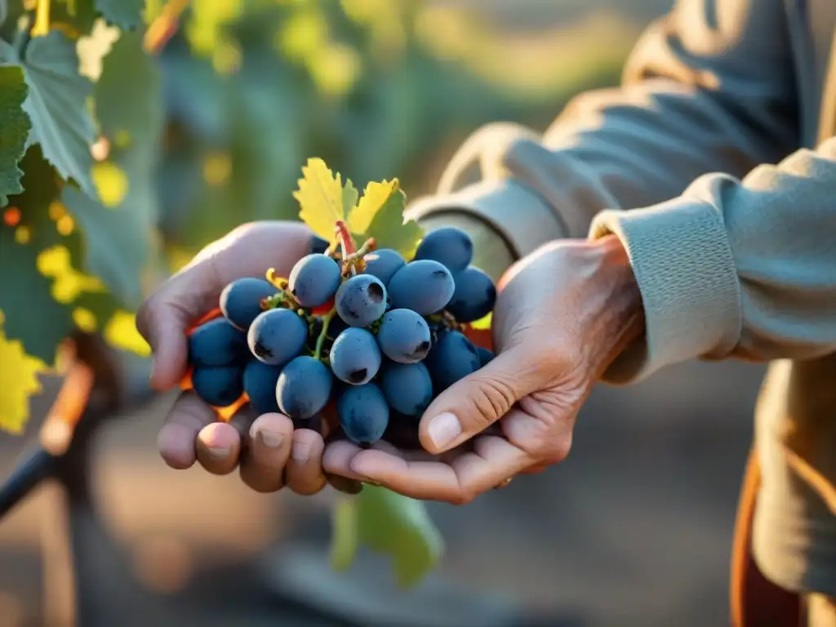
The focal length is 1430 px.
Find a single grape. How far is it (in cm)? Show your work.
Location: (421, 286)
Edge pixels: (389, 291), (454, 282)
Size in the image = √((454 - 389)² + (291 - 282)²) = 66 px
Real size ≈ 2.9 cm
Depth = focal length × real size / size in the image = 1430 × 2.9 / 66 = 62.8 cm
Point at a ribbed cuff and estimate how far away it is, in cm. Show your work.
Location: (676, 283)
Edge pixels: (671, 202), (682, 360)
Size in the image = √((682 - 671)² + (360 - 202)²) = 158 px
Real size ≈ 7.5 cm
Depth = focal length × real size / size in the image = 1430 × 7.5 / 158 = 67.9 cm
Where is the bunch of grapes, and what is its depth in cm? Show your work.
Location: (347, 335)
Edge pixels: (192, 373), (495, 300)
Size in the image = √((495 - 192)² + (373 - 300)²) = 312 px
Real size ≈ 13.7 cm
Depth = focal length × real size / size in the image = 1430 × 13.7 / 312 = 62.8 cm
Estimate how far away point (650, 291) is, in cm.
67.1
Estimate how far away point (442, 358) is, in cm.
64.1
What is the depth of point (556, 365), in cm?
64.7
